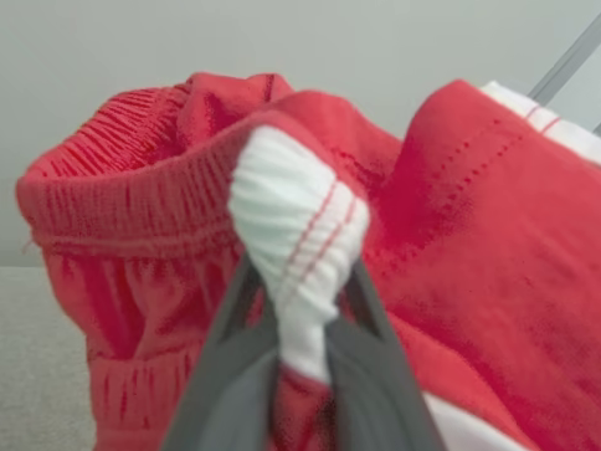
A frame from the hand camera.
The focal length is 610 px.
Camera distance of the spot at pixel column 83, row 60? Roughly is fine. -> 58 cm.
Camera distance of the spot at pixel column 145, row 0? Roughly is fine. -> 57 cm.
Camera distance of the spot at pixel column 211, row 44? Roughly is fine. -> 65 cm.
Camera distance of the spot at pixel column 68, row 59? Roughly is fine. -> 58 cm.
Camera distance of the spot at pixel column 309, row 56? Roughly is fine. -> 73 cm.
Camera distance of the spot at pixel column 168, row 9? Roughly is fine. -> 59 cm.
